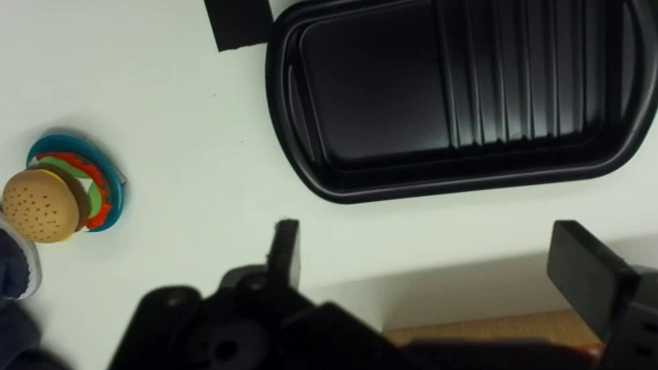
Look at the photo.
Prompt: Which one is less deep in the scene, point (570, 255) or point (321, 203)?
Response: point (570, 255)

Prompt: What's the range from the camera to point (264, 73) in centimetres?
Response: 36.1

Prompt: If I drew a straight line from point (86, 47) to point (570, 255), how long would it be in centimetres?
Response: 38.5

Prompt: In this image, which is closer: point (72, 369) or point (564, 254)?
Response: point (564, 254)

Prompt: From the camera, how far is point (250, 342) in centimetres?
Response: 11.7

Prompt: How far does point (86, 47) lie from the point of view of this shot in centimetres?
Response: 38.0

